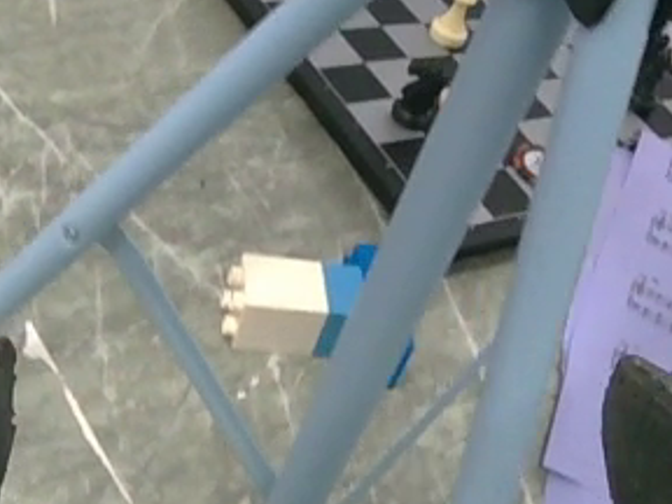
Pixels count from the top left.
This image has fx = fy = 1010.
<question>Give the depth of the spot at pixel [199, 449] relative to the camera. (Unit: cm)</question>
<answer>42 centimetres</answer>
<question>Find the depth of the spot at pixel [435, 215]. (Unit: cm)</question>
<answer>24 centimetres</answer>
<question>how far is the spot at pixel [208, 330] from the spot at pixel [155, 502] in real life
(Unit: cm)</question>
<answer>10 centimetres</answer>
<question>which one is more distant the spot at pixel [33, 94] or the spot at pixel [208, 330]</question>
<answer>the spot at pixel [33, 94]</answer>
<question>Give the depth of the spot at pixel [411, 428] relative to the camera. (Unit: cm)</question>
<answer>44 centimetres</answer>
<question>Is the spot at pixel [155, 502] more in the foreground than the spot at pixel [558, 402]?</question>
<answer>yes</answer>
